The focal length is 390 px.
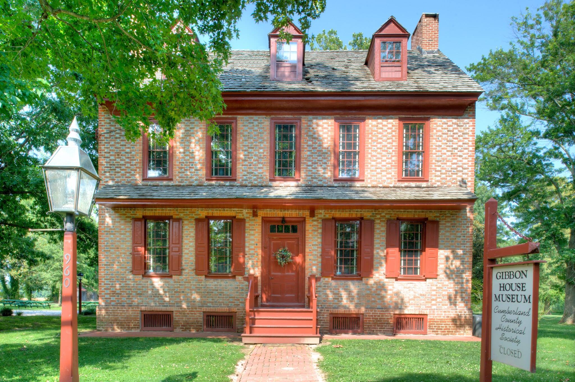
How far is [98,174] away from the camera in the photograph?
13305 mm

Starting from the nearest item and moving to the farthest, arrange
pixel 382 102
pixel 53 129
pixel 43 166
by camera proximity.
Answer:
pixel 43 166 < pixel 382 102 < pixel 53 129

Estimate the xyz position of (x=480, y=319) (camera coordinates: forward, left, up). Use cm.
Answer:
(1137, -557, -370)

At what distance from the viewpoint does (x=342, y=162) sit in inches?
481

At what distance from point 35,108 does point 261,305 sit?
1154 centimetres

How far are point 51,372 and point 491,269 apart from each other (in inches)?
300

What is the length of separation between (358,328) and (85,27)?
419 inches

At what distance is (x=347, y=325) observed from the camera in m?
11.9

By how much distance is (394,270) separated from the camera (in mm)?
11859

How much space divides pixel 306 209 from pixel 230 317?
403 cm

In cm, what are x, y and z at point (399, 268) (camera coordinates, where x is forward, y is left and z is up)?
(1195, -341, -233)

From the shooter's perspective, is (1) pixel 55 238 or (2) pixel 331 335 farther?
(1) pixel 55 238

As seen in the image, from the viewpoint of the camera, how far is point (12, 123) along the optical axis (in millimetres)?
14789

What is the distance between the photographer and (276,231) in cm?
1227

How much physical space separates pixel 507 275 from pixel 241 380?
16.7 ft

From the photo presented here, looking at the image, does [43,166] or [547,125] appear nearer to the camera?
[43,166]

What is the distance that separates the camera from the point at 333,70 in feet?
44.1

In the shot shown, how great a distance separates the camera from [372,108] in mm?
12195

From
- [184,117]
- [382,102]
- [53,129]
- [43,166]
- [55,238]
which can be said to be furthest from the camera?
[55,238]

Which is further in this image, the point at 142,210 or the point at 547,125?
the point at 547,125

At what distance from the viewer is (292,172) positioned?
12250 millimetres

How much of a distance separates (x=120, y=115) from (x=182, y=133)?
2.02 metres

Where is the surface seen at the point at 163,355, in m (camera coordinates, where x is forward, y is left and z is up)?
(8.67, 2.74, -3.62)
